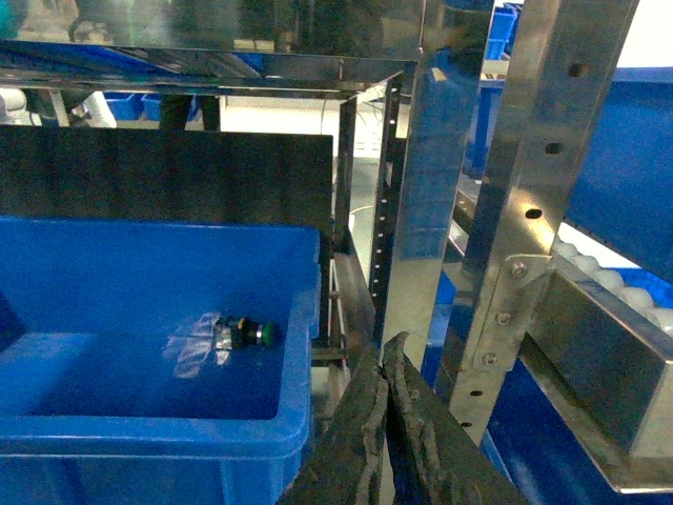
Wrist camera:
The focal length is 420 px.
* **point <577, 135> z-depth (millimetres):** 287
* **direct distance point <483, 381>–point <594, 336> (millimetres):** 126
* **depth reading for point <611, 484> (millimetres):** 272
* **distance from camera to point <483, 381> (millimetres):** 400
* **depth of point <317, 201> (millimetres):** 533
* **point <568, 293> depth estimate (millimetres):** 327
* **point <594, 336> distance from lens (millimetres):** 301
